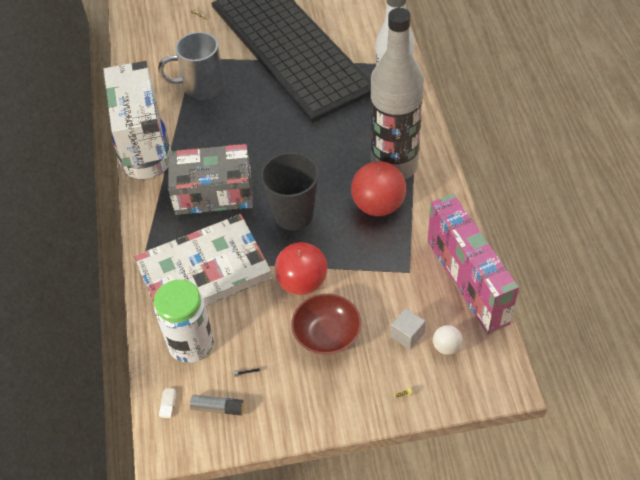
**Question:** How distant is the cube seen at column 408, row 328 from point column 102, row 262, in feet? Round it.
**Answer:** 4ft.

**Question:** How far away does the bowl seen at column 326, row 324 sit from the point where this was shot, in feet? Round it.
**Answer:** 4ft.

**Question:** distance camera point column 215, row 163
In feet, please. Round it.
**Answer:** 5ft.

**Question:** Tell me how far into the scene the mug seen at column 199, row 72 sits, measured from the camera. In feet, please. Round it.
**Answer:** 5ft.

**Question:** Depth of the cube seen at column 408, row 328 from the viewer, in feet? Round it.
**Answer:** 4ft.

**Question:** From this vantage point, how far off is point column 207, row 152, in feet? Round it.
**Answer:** 5ft.

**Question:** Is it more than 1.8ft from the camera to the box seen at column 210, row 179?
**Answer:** Yes.

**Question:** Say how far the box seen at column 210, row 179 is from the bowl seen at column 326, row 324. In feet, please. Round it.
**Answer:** 1ft.

